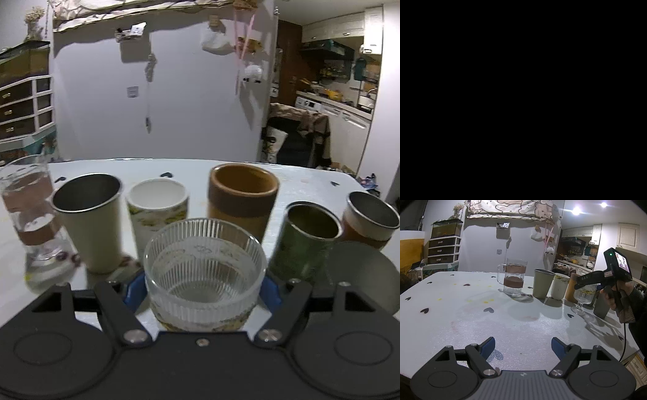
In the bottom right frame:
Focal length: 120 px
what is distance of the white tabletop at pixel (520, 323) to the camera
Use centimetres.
26.7 centimetres
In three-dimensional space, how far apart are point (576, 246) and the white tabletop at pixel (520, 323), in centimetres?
349.2 centimetres
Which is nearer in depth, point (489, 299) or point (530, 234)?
point (489, 299)
